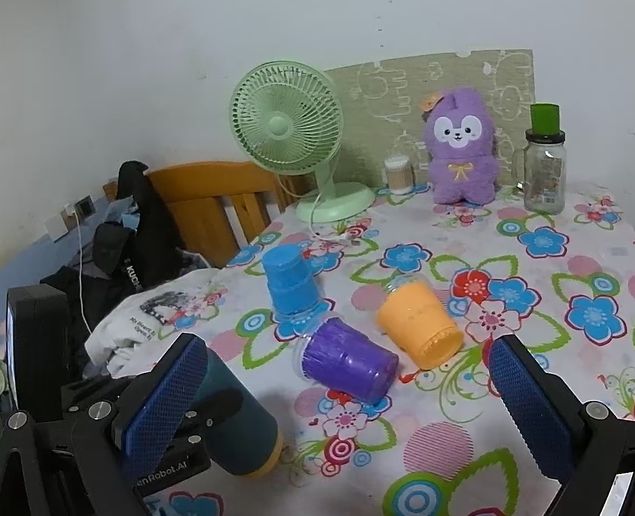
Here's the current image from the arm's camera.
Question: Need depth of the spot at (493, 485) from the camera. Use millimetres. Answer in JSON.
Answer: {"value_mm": 195}

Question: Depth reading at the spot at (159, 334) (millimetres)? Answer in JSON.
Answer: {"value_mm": 480}

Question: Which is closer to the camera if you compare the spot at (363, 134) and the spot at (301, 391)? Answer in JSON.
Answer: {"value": "spot at (301, 391)"}

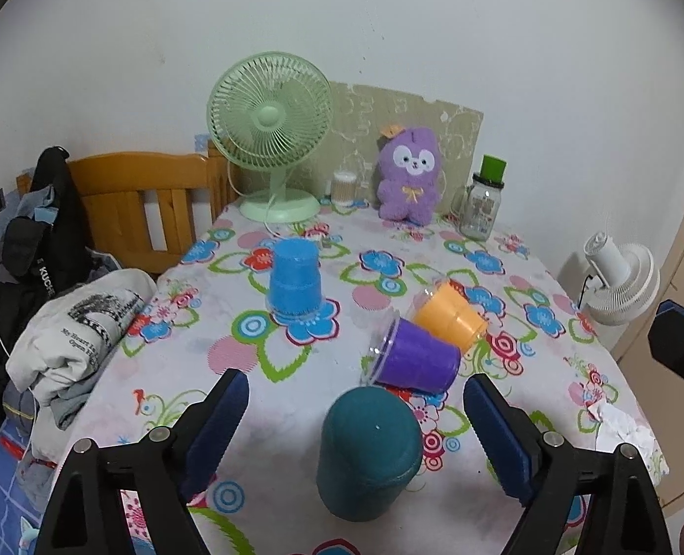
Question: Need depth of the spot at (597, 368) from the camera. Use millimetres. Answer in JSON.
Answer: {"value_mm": 317}

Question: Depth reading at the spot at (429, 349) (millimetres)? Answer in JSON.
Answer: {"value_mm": 261}

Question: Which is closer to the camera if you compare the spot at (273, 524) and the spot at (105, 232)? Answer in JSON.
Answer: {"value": "spot at (273, 524)"}

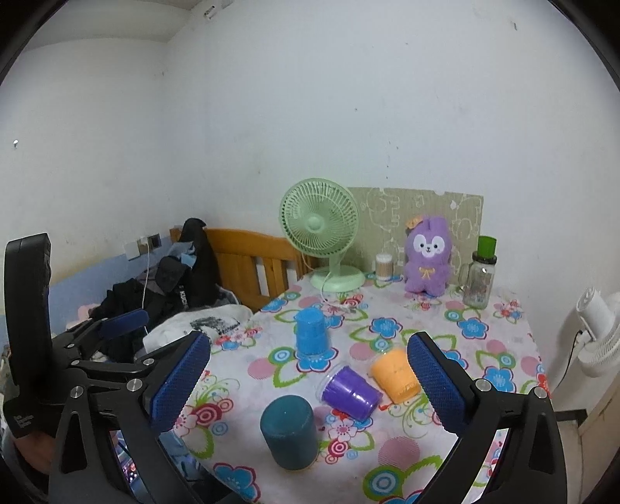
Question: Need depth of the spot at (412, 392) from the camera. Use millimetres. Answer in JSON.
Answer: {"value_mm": 308}

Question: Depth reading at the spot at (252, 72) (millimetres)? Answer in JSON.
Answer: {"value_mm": 725}

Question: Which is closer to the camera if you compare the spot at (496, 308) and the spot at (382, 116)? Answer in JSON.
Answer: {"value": "spot at (496, 308)"}

